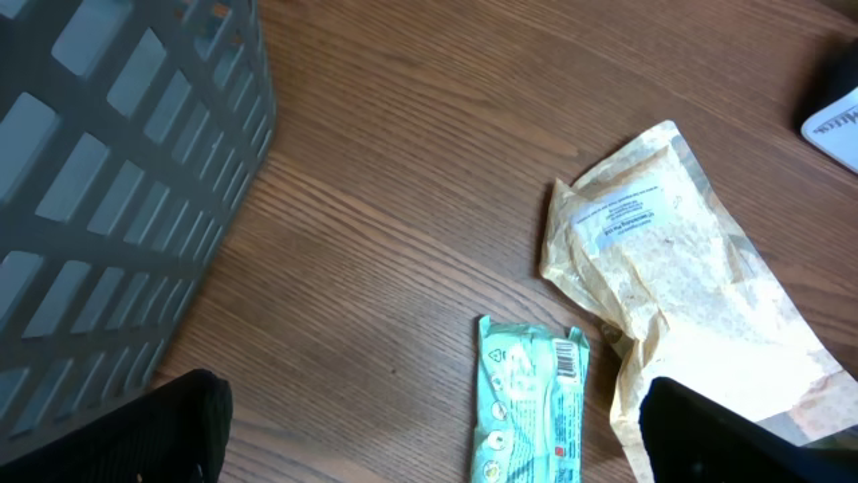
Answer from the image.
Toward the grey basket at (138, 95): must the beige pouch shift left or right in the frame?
left
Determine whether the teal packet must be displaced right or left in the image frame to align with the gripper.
left
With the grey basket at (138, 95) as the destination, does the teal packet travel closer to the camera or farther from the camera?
closer
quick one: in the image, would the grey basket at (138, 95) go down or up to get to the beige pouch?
down
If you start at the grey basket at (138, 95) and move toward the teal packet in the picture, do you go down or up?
down
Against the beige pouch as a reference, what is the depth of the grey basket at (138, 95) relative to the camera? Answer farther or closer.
closer
